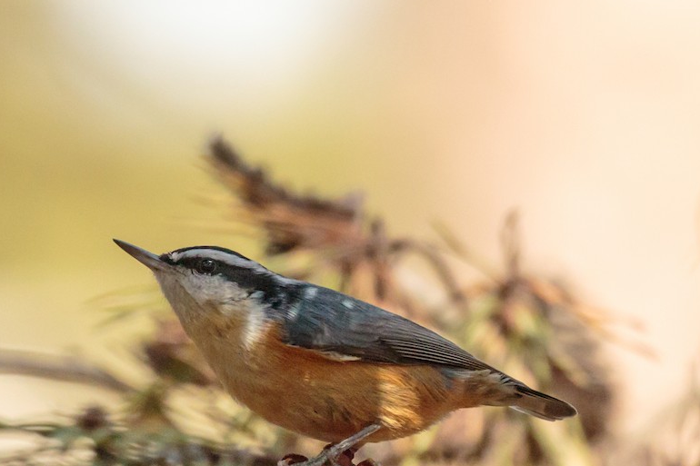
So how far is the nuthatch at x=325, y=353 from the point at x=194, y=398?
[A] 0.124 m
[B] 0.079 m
[B]
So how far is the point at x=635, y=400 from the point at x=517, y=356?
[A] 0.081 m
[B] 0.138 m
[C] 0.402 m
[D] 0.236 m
[A]
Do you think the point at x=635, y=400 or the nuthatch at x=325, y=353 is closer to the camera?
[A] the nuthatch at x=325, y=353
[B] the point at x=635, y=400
[A]
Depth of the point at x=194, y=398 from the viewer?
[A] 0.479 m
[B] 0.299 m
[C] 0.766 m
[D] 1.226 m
[A]
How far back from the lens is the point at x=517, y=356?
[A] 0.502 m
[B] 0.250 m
[A]
